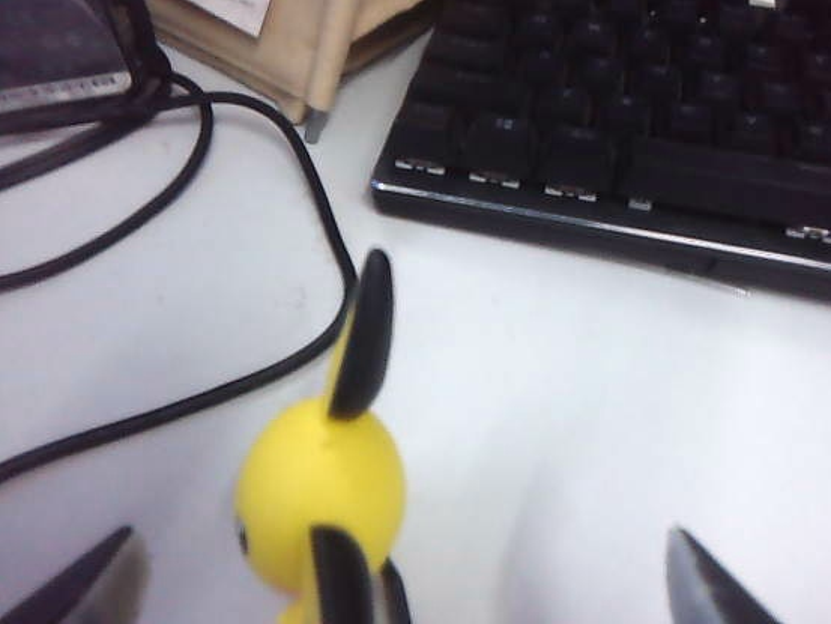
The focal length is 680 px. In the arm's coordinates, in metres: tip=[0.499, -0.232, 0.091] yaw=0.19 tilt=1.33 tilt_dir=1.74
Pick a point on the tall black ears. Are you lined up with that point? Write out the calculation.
Tall black ears: at (364, 339)
Spot straight below the gripper: (399, 561)
Offset right in the image ≈ -0.009 m
Offset up in the image ≈ 0.028 m
Image right, in the arm's axes = (cos(yaw), sin(yaw)) = (cos(0.19), sin(0.19)) = (0.982, 0.189)
Image up, in the arm's axes = (-sin(yaw), cos(yaw)) = (-0.189, 0.982)
Move = offset right × image right + offset up × image up = -0.009 × (0.982, 0.189) + 0.028 × (-0.189, 0.982) = (-0.014, 0.026) m
Goal = tip + move = (0.499, -0.232) + (-0.014, 0.026) = (0.485, -0.206) m
Distance to move = √((-0.014)² + 0.026²) = 0.030 m
Lined up (within 0.02 m)? 0.030 ≥ 0.02, so no
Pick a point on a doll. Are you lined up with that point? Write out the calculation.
Doll: at (320, 495)
Spot straight below the gripper: (399, 561)
Offset right in the image ≈ -0.013 m
Offset up in the image ≈ 0.010 m
Image right, in the arm's axes = (cos(yaw), sin(yaw)) = (cos(0.19), sin(0.19)) = (0.982, 0.189)
Image up, in the arm's axes = (-sin(yaw), cos(yaw)) = (-0.189, 0.982)
Move = offset right × image right + offset up × image up = -0.013 × (0.982, 0.189) + 0.010 × (-0.189, 0.982) = (-0.015, 0.007) m
Goal = tip + move = (0.499, -0.232) + (-0.015, 0.007) = (0.484, -0.225) m
Distance to move = √((-0.015)² + 0.007²) = 0.017 m
Lined up (within 0.02 m)? 0.017 < 0.02, so yes
